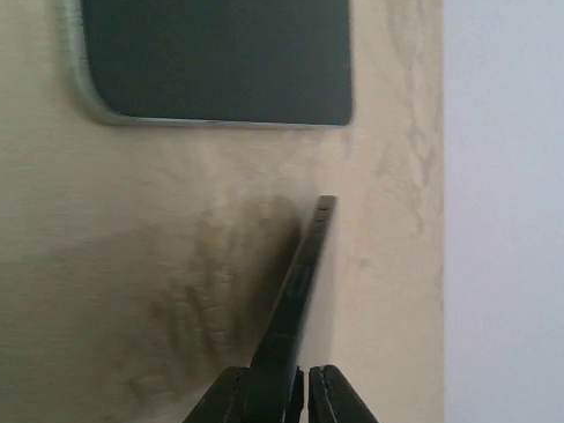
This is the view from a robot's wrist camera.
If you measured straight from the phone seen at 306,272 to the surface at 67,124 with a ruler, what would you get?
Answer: 71 mm
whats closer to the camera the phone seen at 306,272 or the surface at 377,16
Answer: the phone seen at 306,272
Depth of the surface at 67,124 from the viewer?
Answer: 106 mm
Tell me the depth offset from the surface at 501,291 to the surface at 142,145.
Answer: -319 mm
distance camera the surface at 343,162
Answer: 242 mm
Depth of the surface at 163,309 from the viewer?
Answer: 133 mm
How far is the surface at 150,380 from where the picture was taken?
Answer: 129 mm
